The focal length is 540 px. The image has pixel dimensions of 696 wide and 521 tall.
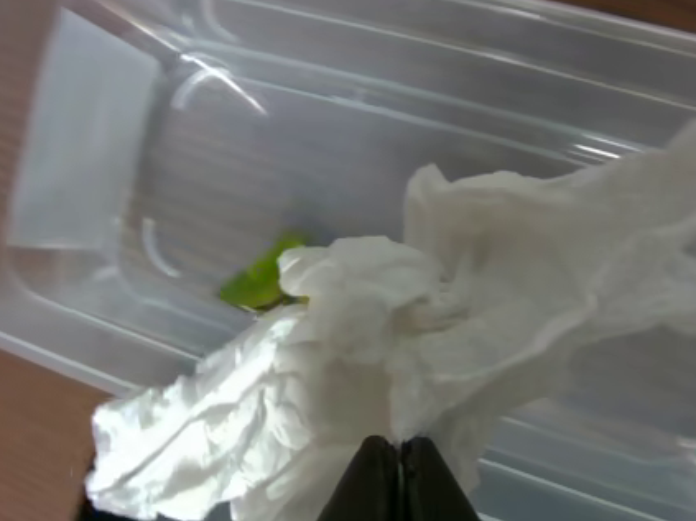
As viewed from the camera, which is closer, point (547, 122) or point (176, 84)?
point (547, 122)

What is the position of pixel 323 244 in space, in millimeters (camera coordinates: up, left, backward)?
(7, 11, -249)

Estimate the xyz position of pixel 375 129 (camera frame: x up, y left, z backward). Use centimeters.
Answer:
(5.9, -1.3, -24.3)

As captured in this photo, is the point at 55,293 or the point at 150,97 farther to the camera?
the point at 55,293

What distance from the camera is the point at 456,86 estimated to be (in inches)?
9.36

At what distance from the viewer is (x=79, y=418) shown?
0.925 ft

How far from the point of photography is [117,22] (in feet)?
0.888

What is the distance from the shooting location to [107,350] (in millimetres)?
278

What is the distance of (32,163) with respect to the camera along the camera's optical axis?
210 mm

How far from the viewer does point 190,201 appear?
0.872 ft

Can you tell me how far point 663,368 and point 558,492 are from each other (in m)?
0.070

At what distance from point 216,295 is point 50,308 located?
9.4 cm

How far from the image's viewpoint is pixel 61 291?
28.5 cm

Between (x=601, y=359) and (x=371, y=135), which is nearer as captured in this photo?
(x=601, y=359)

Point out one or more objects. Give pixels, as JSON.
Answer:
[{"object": "green wrapper", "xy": [257, 281]}, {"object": "clear tub", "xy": [107, 127]}, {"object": "crumpled tissue", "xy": [471, 334]}]

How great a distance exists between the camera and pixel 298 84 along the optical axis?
253 millimetres

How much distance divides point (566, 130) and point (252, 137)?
14.3 cm

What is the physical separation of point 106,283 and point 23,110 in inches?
4.01
